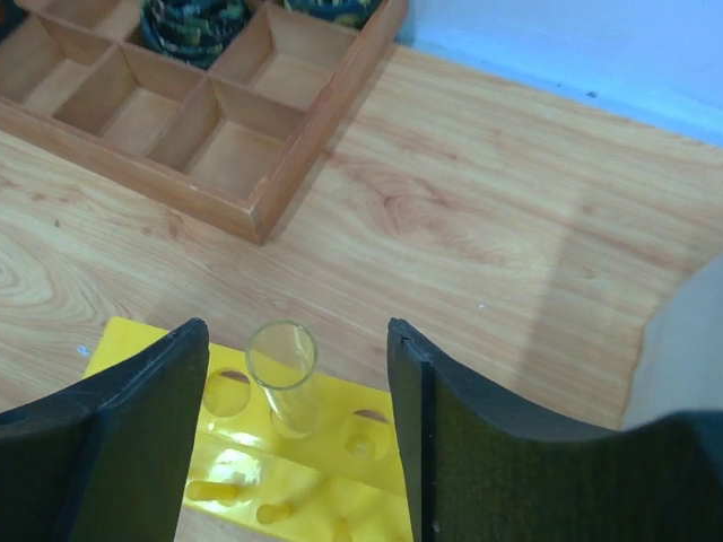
1. Between point (563, 145) and point (101, 429), which is nearer the lens?
point (101, 429)
2. Depth estimate for point (306, 453), please. Answer in cm. Number only.
20.1
3. Can you tell how far point (272, 213) is from the camera? Answer in cm. Number only.
33.4
